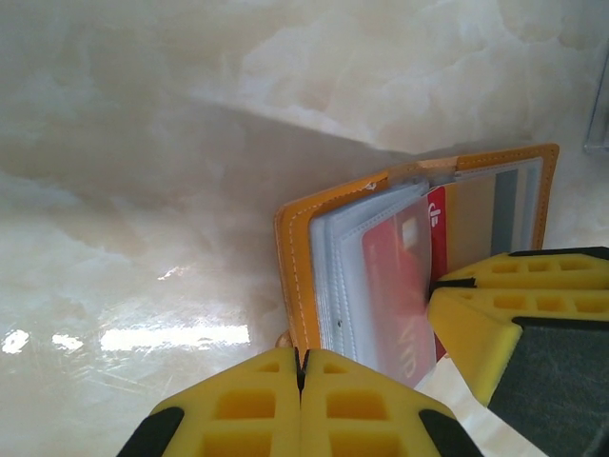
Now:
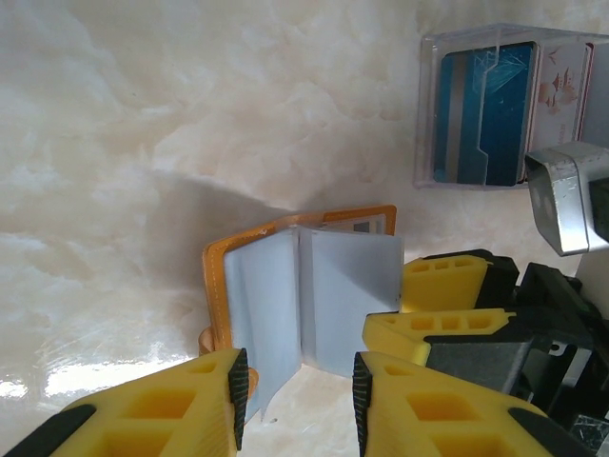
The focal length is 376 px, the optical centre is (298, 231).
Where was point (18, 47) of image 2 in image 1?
out of view
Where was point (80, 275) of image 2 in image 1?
[128, 248]
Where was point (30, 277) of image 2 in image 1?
[58, 246]
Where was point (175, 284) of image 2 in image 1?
[258, 268]
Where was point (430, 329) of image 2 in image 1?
moved
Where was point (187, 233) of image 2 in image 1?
[280, 196]
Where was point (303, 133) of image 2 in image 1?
[451, 56]
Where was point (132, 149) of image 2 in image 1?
[210, 59]
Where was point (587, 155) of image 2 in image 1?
moved
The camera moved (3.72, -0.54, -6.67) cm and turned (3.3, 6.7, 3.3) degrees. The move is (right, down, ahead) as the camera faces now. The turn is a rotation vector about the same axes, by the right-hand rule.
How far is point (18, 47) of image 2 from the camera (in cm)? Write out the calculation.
In image 1: out of view, so can't triangulate
Depth by eye ≈ 15.6 cm
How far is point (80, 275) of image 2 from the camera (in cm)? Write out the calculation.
In image 1: (128, 248)
Lens distortion: small
Without the rotation = (128, 248) rotated by (-3.3, -6.7, -3.3) degrees = (73, 283)
Parallax in y = 283 - 275 = 8 px, too small to triangulate
Depth by eye ≈ 18.4 cm
